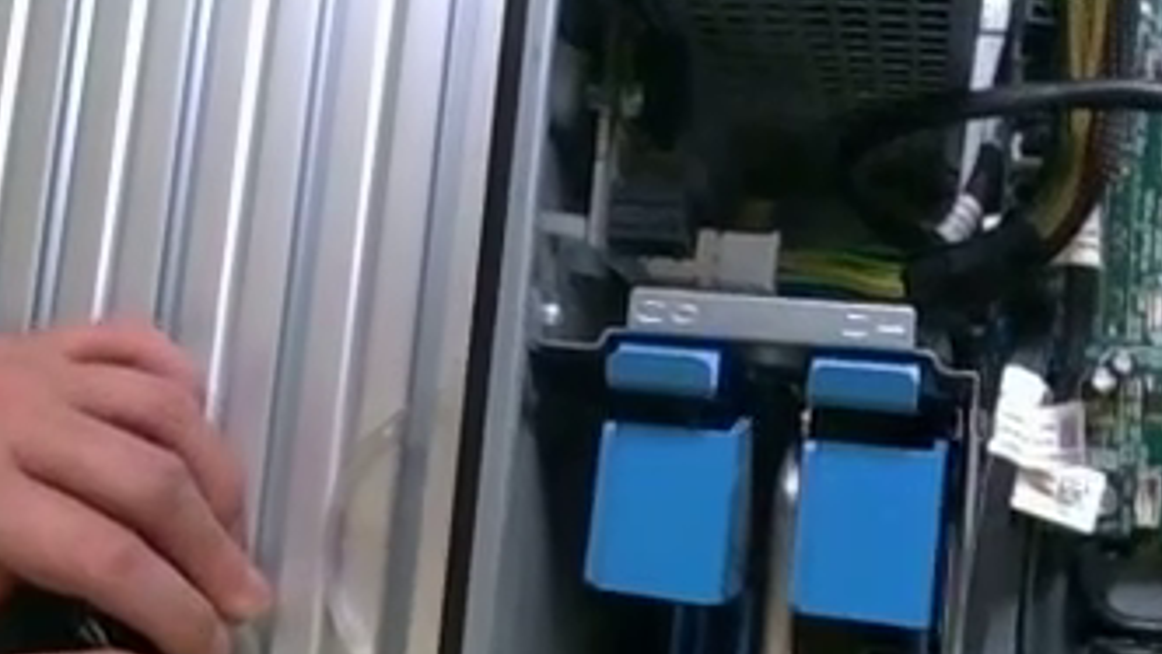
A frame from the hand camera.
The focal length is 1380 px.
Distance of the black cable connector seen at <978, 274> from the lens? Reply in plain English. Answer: Maybe 27.5 cm.
